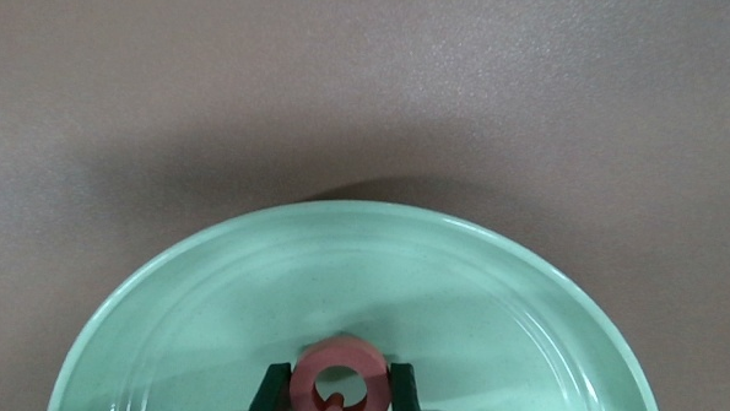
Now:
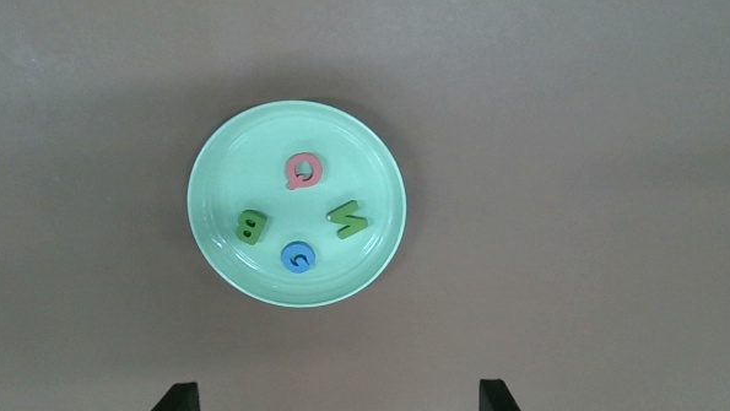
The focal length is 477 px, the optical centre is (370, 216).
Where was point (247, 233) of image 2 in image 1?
out of view
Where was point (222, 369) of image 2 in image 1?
out of view
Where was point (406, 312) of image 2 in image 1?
out of view
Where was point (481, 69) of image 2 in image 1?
out of view
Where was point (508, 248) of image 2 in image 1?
out of view
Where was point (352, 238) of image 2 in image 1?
out of view
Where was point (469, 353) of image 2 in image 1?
out of view
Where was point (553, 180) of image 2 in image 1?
out of view
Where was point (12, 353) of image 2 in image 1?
out of view
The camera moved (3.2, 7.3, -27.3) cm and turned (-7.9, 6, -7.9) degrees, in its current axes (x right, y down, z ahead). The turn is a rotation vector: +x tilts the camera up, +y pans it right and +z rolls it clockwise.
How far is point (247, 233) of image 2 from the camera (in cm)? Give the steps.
In image 1: out of view, so can't triangulate
Estimated depth ~ 46.0 cm
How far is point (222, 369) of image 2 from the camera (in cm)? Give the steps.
In image 1: out of view, so can't triangulate
Estimated depth ~ 51.5 cm
